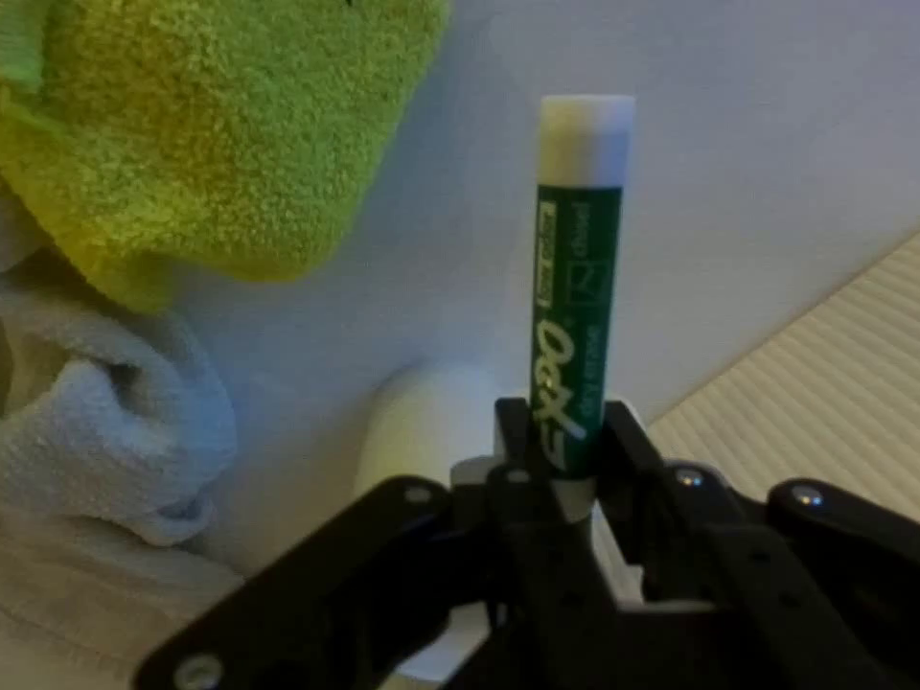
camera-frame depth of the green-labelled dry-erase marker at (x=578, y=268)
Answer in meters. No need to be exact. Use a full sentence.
The green-labelled dry-erase marker at (x=578, y=268) lies at roughly 0.14 m from the camera.
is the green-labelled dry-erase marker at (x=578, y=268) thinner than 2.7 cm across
Yes.
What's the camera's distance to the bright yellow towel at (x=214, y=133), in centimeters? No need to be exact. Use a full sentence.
The distance between the lens and the bright yellow towel at (x=214, y=133) is 19 cm.
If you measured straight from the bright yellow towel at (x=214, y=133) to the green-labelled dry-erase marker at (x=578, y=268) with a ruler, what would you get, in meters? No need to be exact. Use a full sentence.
The actual distance between the bright yellow towel at (x=214, y=133) and the green-labelled dry-erase marker at (x=578, y=268) is close to 0.11 m.
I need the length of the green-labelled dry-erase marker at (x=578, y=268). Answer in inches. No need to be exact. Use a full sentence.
A ruler laid along the green-labelled dry-erase marker at (x=578, y=268) would read about 3 in.
